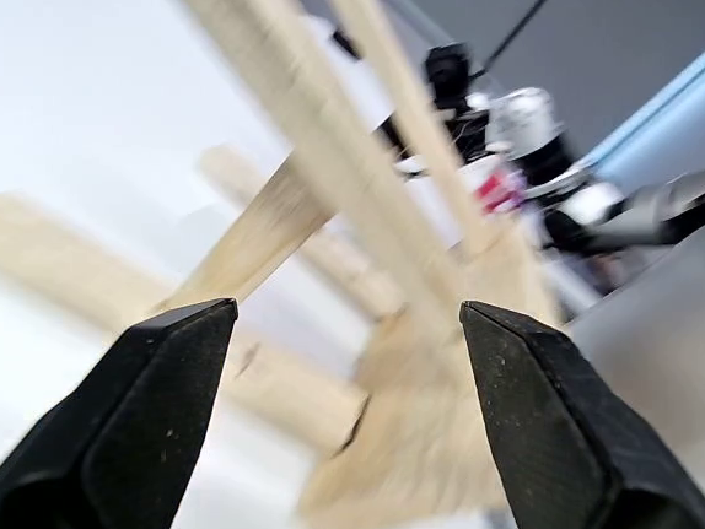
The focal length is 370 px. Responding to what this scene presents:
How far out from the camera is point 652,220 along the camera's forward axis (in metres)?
0.375

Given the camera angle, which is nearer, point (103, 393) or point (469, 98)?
point (103, 393)

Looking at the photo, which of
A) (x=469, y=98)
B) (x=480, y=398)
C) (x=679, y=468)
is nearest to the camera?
(x=679, y=468)

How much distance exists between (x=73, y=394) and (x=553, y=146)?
48.4 centimetres

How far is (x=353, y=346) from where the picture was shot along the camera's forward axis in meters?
0.304

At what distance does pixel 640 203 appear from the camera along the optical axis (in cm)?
38.7

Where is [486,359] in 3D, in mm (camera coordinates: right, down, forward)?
(31, 22, 84)

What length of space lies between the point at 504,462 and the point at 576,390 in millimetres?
26

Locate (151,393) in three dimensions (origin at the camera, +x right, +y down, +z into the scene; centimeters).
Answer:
(-3.3, 2.1, 6.2)

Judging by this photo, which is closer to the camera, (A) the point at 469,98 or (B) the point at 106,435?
(B) the point at 106,435

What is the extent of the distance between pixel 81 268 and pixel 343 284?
196mm

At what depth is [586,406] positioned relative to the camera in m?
0.055

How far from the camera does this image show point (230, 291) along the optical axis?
0.171 m

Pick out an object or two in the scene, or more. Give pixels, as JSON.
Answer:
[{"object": "legs", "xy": [332, 119]}]

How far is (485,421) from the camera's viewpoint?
3.33 inches

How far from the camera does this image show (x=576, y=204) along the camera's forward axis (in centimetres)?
42.9

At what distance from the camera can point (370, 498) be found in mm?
175

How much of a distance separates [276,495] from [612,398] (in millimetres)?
185
